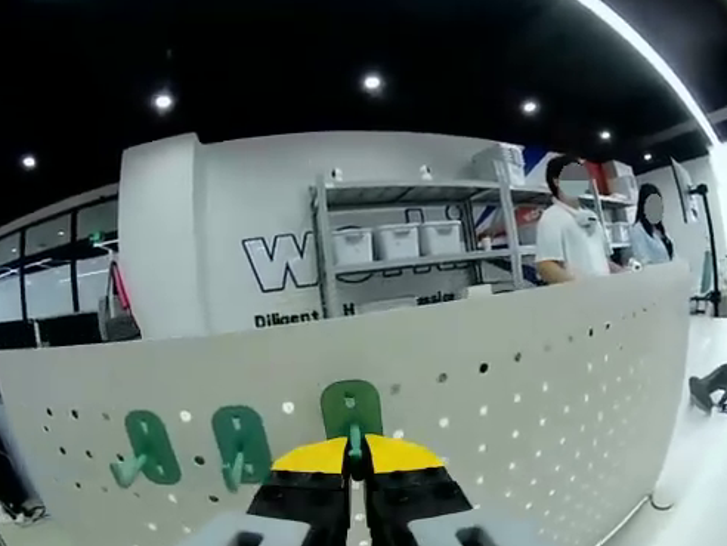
Q1. Estimate depth: the green hook near (352, 413).
[A] 70 millimetres
[B] 121 millimetres
[C] 41 millimetres
[D] 24 millimetres
A1. B

Q2. How far is the white pegboard near (519, 403) from where the picture was taken?
[A] 759 millimetres
[B] 350 millimetres
[C] 162 millimetres
A2. C

Q3. Is the shelf rack near (424, 261) out past 1000 millimetres from the camera?
[A] No
[B] Yes
A3. B

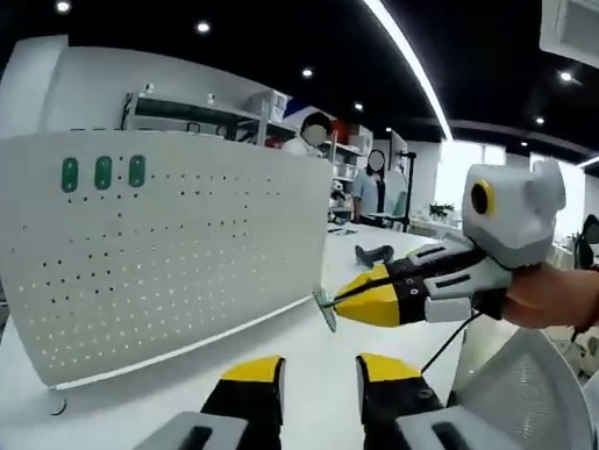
Q4. Estimate depth: the white table near (321, 376).
[A] 169 millimetres
[B] 752 millimetres
[C] 80 millimetres
[D] 356 millimetres
A4. D

Q5. How far is the white perforated mounting plate near (158, 265) from where the picture was taken?
[A] 190 millimetres
[B] 586 millimetres
[C] 334 millimetres
A5. C

Q6. Is the spot at (120, 290) out past 200 millimetres from the camera?
[A] No
[B] Yes
A6. B

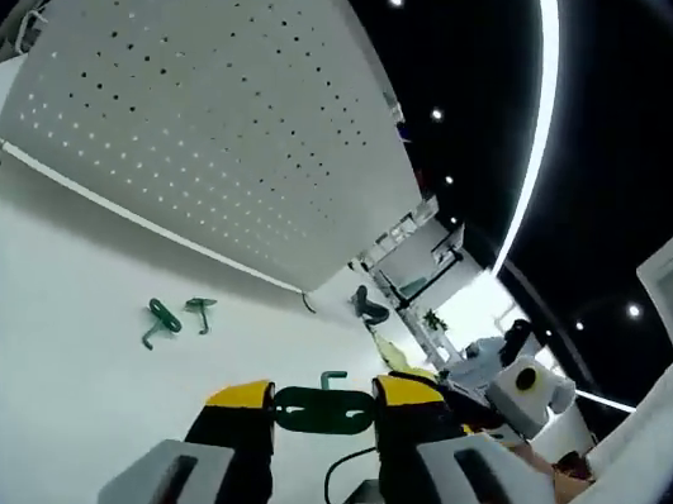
Q7. Estimate depth: the spot at (303, 367).
[A] 412 millimetres
[B] 200 millimetres
A7. A

Q8. How far is the white perforated mounting plate near (198, 110) from where the picture was taken?
[A] 64 millimetres
[B] 33 millimetres
[C] 124 millimetres
[D] 242 millimetres
A8. D

Q9. Is the spot at (259, 371) out past 200 millimetres from the camera?
[A] Yes
[B] No
A9. A

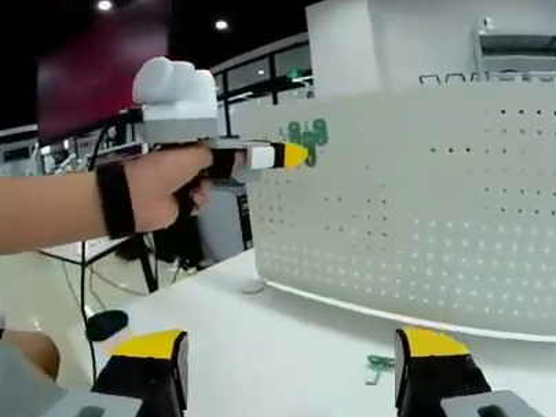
Q10. Estimate depth: the mounted hooks near (307, 135).
[A] 217 millimetres
[B] 706 millimetres
[C] 476 millimetres
[D] 321 millimetres
A10. C

Q11. How far is the spot at (447, 52) from where the picture was taken?
[A] 993 millimetres
[B] 473 millimetres
[C] 2083 millimetres
A11. C

Q12. Is the spot at (533, 275) out past 590 millimetres from the camera?
[A] Yes
[B] No
A12. B

